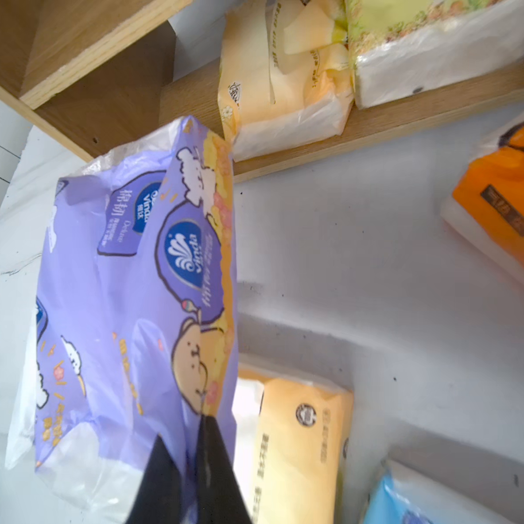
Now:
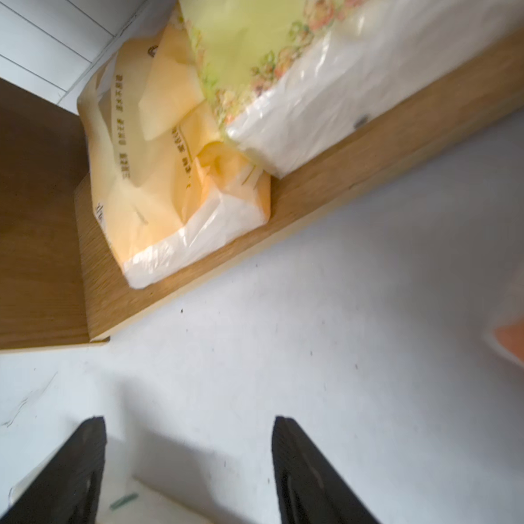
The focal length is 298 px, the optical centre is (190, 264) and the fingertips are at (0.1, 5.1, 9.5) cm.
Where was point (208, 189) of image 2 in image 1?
[325, 92]
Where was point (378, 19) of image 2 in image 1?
[457, 27]
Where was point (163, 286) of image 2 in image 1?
[241, 167]
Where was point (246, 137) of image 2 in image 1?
[365, 65]
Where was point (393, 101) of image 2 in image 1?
[437, 84]
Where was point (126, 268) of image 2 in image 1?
[242, 131]
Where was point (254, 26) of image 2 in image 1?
[397, 5]
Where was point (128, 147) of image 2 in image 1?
[277, 50]
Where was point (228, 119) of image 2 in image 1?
[361, 51]
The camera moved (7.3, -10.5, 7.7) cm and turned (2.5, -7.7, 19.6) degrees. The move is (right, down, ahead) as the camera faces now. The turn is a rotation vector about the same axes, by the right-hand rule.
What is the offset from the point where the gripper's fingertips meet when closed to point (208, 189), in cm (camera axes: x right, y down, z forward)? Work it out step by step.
Match in image 1: (325, 92)
Lens distortion: small
Corrected for the turn = (325, 92) rotated by (-2.5, 7.7, -19.6) degrees = (304, 57)
Shift in y = 57 − 189 = -132 px
Pixels from centre = 57 − 264 = -207 px
Depth = (focal length × move down − pixels from centre × move ahead) ÷ shift = (298 × (-10.5) − (-207) × 7.7) ÷ (-132) = (-3129 − (-1593.9)) ÷ (-132) = -1535.1 ÷ (-132) = 11.6 cm
Right of the camera ≈ 0.7 cm
Down from the camera ≈ -2.7 cm
From the fingertips = (right, down, depth) − fingertips = (0.7, -2.7, 11.6) − (0.1, 5.1, 9.5) = (0.6, -7.8, 2.1) cm
Between the fingers? no
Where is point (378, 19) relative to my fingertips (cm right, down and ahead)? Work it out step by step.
Match in image 1: (457, 27)
Lens distortion: small, but non-square pixels can throw off triangulation
Depth ≈ 8.0 cm
Right of the camera ≈ 5.1 cm
Down from the camera ≈ -6.2 cm
From the fingertips = (right, down, depth) − fingertips = (5.1, -6.2, 8.0) − (0.1, 5.1, 9.5) = (5.0, -11.3, -1.5) cm
Between the fingers? no
